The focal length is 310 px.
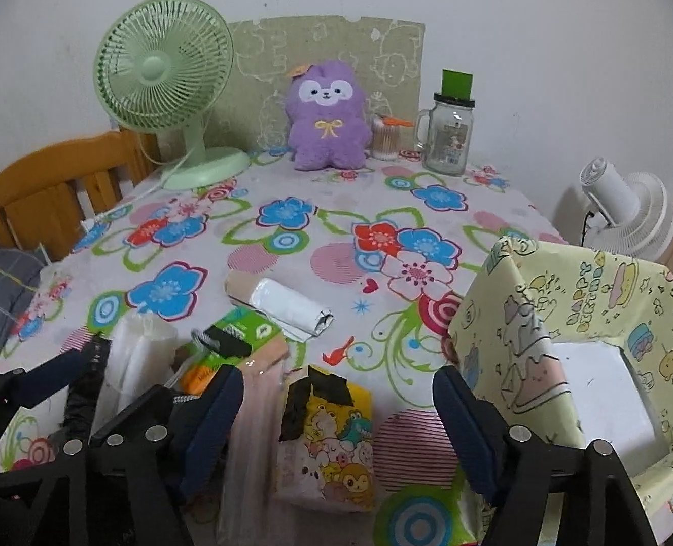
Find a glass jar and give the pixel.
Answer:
[447,137]

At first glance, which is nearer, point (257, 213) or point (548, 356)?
point (548, 356)

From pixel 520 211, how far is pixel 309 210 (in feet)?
1.037

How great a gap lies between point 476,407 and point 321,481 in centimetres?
7.7

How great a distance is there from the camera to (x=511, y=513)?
0.042 m

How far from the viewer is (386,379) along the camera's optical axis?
0.202 metres

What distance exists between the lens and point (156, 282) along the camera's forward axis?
27.9cm

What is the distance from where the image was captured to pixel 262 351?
0.187 metres

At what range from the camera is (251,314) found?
207 millimetres

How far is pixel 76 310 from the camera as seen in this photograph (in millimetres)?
244

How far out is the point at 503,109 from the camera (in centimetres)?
54.3

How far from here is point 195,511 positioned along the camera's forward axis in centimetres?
12.5

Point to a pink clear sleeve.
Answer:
(254,428)

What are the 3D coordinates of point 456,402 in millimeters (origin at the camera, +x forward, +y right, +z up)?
(91, 39, -42)

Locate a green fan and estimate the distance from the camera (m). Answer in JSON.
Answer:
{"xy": [163, 89], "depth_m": 0.324}

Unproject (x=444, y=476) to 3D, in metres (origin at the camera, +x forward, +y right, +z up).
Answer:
(0.146, 0.063, -0.118)

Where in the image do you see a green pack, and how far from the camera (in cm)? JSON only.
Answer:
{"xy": [244, 332], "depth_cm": 19.4}

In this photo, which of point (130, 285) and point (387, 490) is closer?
point (387, 490)

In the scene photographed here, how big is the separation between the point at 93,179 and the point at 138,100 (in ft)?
1.310

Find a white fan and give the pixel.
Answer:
[629,210]

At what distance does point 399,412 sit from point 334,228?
224mm

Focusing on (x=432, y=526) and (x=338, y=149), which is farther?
(x=338, y=149)

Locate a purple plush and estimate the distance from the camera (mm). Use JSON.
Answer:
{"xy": [327, 119], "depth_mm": 462}
